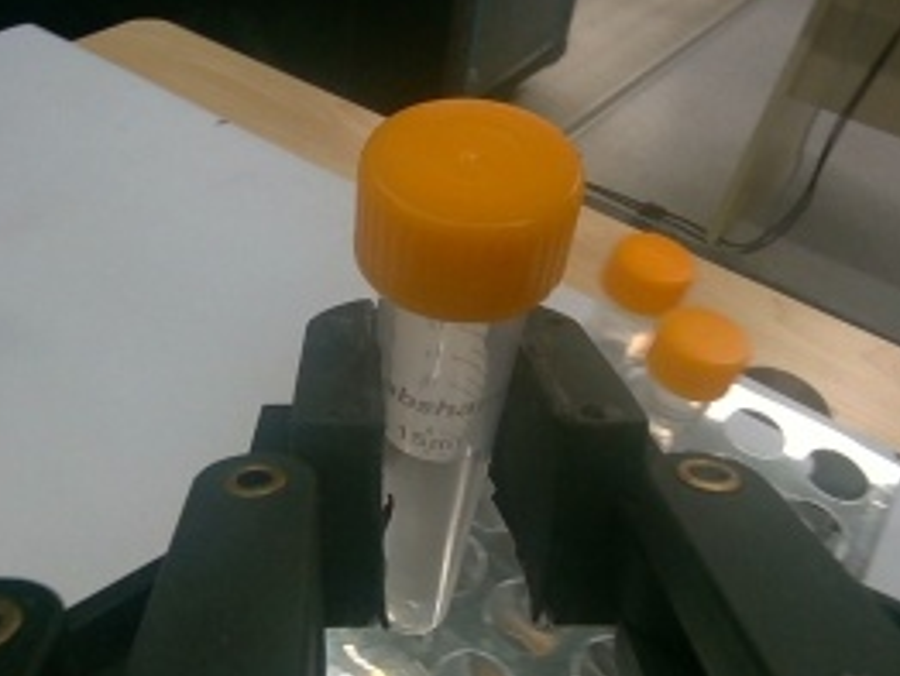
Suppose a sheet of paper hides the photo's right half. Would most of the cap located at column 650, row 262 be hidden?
Yes.

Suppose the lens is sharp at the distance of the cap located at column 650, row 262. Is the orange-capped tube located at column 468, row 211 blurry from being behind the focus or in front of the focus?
In front of the focus.

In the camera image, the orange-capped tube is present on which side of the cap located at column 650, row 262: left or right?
Left.

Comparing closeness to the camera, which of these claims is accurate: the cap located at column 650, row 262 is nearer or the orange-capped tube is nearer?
The orange-capped tube is nearer.

